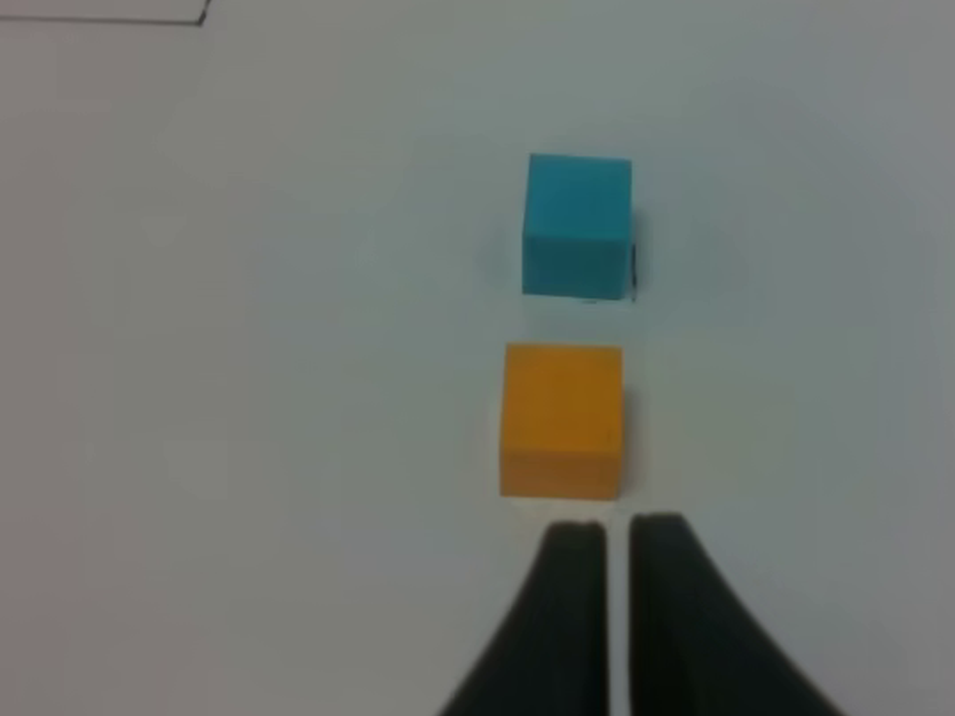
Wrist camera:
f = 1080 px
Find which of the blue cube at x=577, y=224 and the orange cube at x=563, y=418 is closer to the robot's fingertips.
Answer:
orange cube
